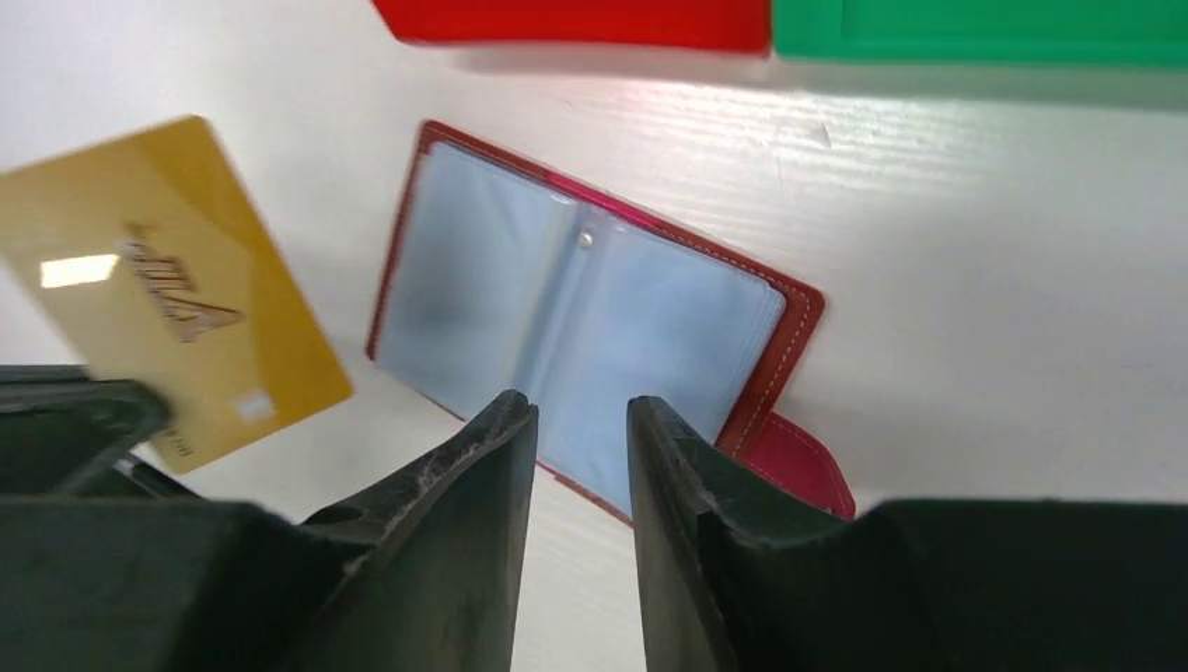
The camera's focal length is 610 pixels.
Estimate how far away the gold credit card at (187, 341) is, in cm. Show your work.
Real span: about 8.2 cm
Edge pixels: (82, 151), (244, 444)
Span in pixels = sqrt((244 - 82)^2 + (444 - 151)^2) = 335 px
Depth = focal length * real span / span in pixels = 610 * 8.2 / 335 = 14.9 cm
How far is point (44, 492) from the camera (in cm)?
15.1
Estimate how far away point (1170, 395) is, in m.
0.147
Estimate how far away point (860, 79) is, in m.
0.163
